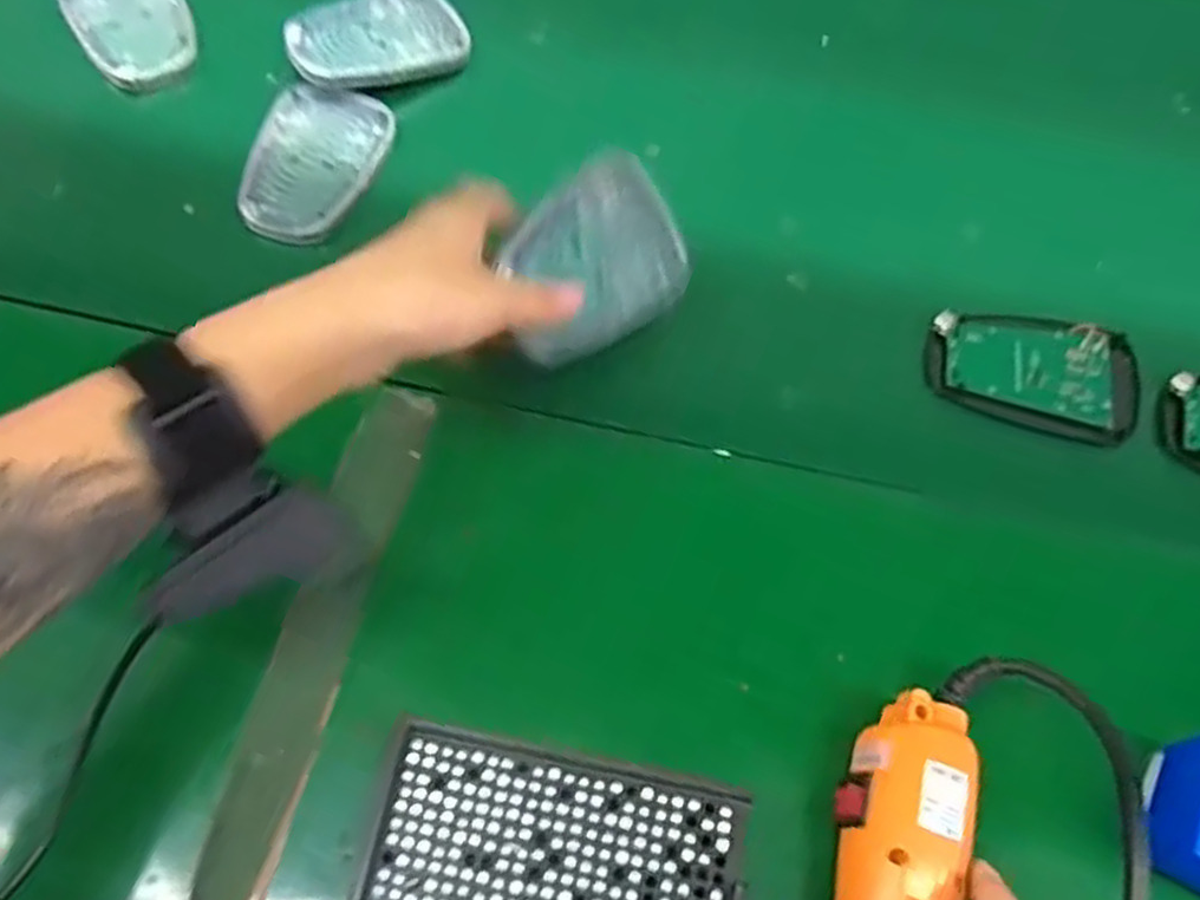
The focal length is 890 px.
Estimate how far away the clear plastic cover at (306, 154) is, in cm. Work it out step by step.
Edges: (349, 91), (274, 241)
True size ≈ 9.2 cm
Apparent size = √((349 − 274)² + (241 − 91)²) = 168 px
Depth = focal length × true size / apparent size = 890 × 9.2 / 168 = 48.7 cm
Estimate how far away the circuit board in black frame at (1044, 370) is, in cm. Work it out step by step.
Edges: (923, 350), (1139, 401)
True size ≈ 10.9 cm
Apparent size = √((1139 − 923)² + (401 − 350)²) = 222 px
Depth = focal length × true size / apparent size = 890 × 10.9 / 222 = 43.7 cm
